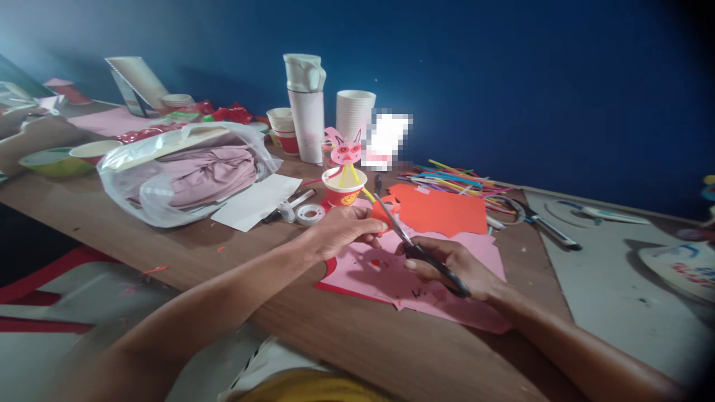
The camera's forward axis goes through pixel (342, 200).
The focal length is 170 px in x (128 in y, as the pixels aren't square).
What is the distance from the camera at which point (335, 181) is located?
0.321m

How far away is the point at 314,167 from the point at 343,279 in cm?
32.7

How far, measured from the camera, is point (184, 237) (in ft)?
0.953

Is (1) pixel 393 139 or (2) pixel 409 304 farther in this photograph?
(1) pixel 393 139

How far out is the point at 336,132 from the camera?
8.04 inches

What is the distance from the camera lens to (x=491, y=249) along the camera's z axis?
11.47 inches

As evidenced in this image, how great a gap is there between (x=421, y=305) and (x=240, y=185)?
39.1cm

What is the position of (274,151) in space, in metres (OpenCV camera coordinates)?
(-0.194, -0.185, 0.501)

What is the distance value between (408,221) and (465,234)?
0.100 metres

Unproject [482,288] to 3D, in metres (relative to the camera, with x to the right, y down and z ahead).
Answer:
(0.138, 0.115, 0.173)

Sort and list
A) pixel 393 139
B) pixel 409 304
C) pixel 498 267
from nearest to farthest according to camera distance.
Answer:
1. pixel 409 304
2. pixel 498 267
3. pixel 393 139

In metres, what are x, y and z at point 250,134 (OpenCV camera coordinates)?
(-0.185, -0.176, 0.349)

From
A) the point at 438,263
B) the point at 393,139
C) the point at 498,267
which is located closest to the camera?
the point at 438,263

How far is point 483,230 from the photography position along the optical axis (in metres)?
0.315

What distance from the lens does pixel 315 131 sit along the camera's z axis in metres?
0.378

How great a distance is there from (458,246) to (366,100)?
0.362 metres

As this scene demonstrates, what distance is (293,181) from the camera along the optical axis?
38.6 centimetres

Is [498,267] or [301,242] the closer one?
[301,242]

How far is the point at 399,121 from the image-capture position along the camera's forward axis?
1.354 feet

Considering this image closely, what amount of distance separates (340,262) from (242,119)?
22.27 inches

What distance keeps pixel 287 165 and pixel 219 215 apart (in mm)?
222

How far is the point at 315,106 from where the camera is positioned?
33.1 cm
